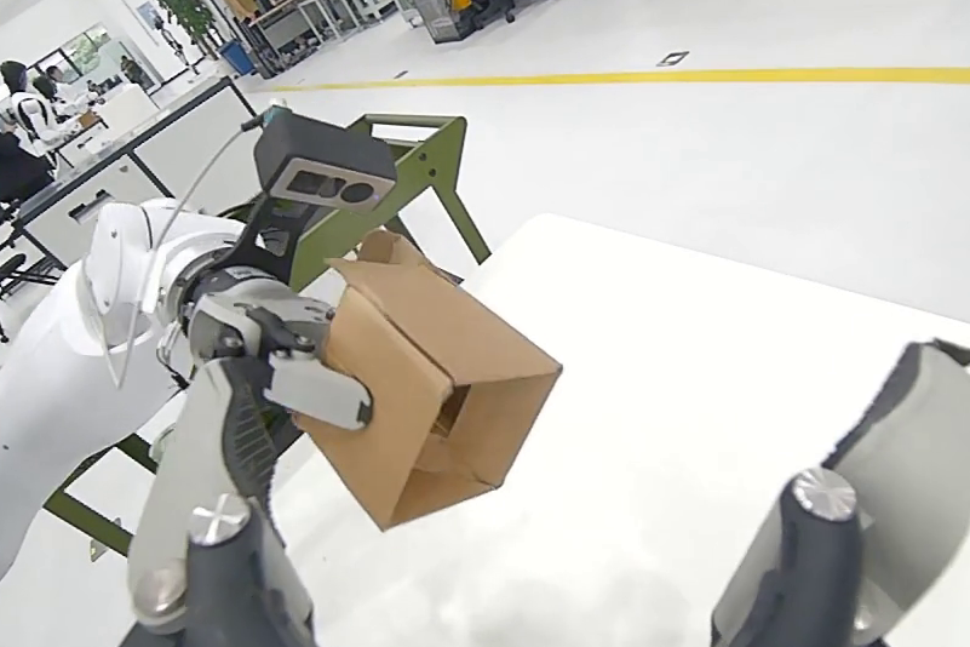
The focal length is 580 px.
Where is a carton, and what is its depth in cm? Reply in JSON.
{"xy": [447, 343], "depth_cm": 26.3}
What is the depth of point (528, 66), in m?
3.412
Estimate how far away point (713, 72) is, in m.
2.372
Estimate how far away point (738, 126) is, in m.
2.002
